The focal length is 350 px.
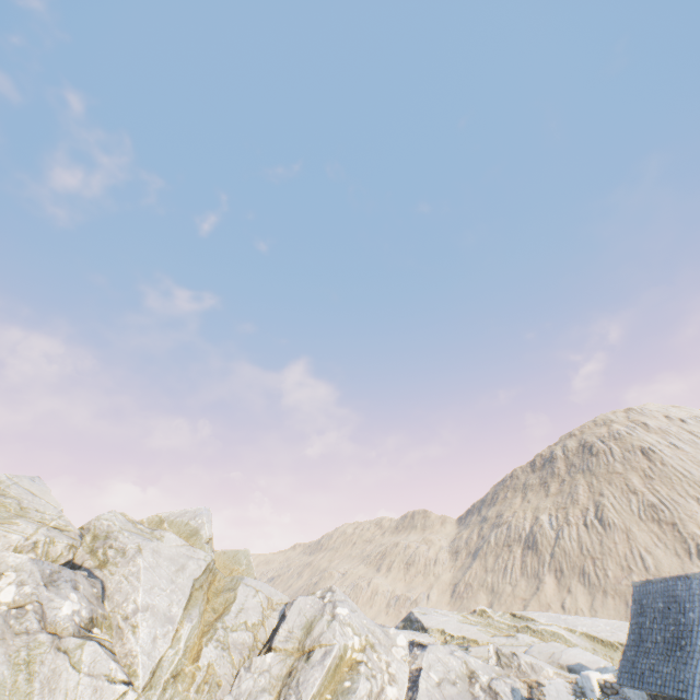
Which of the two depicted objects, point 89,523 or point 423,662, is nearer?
point 423,662

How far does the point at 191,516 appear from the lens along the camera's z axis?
22922mm

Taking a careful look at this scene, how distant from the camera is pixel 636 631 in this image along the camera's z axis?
13.5m

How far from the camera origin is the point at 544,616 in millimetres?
27781

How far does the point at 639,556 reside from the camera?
54.2 m

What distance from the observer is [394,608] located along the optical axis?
2857 inches

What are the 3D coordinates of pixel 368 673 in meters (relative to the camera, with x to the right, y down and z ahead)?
(0.82, 14.66, 15.88)

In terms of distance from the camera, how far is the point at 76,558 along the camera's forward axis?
18125 millimetres

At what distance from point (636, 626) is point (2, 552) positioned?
26.0m

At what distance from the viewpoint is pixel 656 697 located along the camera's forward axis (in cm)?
1191

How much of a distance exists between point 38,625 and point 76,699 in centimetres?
310

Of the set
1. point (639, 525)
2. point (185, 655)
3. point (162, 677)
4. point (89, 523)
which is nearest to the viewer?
point (162, 677)

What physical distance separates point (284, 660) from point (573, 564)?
63184mm

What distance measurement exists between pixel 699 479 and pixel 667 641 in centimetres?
7300

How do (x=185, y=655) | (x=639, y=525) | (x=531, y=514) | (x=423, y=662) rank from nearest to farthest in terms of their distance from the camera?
(x=185, y=655)
(x=423, y=662)
(x=639, y=525)
(x=531, y=514)

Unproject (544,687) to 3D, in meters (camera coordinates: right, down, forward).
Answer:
(9.92, 17.25, 17.89)

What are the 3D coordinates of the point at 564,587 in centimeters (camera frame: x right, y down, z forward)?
(3471, 3842, 5653)

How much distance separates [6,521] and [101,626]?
24.2 ft

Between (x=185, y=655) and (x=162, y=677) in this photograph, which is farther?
(x=185, y=655)

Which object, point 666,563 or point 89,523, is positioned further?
point 666,563

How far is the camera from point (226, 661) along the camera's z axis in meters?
16.8

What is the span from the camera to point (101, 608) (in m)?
15.7

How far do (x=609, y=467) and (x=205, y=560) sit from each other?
87.2 metres
